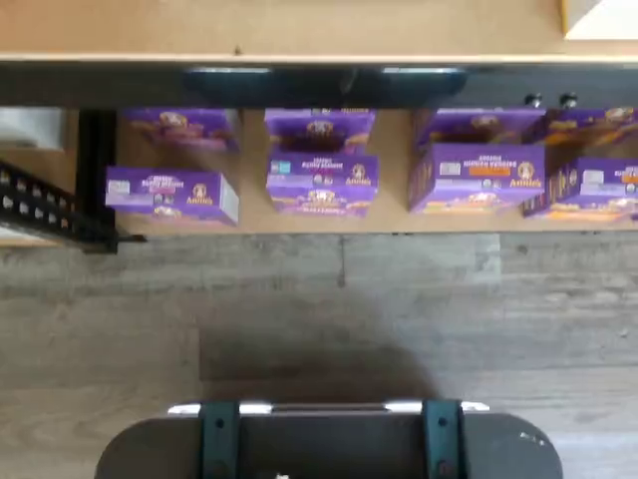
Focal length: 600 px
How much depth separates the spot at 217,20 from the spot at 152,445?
35.8 centimetres

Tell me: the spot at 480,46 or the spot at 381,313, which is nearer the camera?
the spot at 480,46

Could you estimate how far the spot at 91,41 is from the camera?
28.9 centimetres

